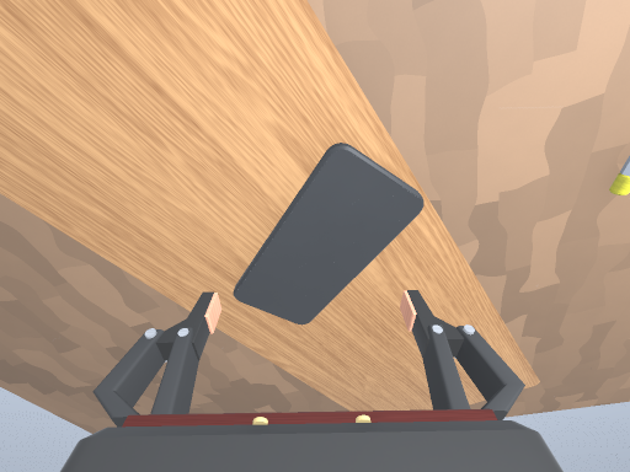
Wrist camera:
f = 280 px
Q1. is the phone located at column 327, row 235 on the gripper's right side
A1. Yes.

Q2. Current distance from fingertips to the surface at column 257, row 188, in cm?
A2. Approximately 7.4 centimetres.

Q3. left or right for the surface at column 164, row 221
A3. Left.

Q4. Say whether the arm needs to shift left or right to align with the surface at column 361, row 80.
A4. Right.

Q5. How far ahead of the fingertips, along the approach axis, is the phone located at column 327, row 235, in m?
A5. Approximately 0.036 metres.

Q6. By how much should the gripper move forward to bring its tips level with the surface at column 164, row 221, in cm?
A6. Approximately 4.5 centimetres.

